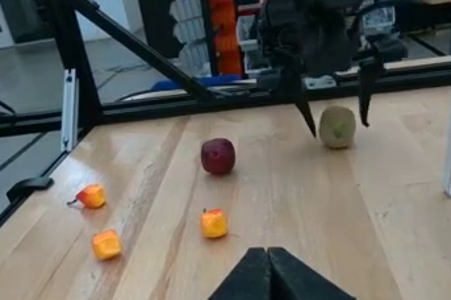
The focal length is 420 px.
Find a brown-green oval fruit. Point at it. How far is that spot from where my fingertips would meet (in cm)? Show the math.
Where the fingertips would meet: pixel (264, 263), depth ≈ 10.9 cm
Brown-green oval fruit: pixel (335, 117), depth ≈ 53.9 cm
Forward = object depth − fingertip depth = 53.9 − 10.9 = 43.0 cm
Right of the fingertips ≈ 13.3 cm
Down from the fingertips ≈ -11.2 cm
Straight-line distance = √(forward² + right² + down²) = √(43.0² + 13.3² + (-11.2)²) = 46.4 cm
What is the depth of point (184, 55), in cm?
291.0
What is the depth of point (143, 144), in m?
0.678
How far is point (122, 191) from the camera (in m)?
0.540
